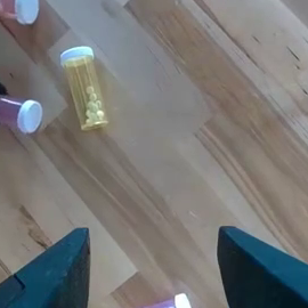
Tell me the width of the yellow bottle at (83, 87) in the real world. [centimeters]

Best guess: 2.4 centimeters.

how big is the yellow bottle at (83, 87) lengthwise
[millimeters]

67 millimeters, roughly.

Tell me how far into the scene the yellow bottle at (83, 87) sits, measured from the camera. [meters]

Roughly 0.308 meters from the viewpoint.

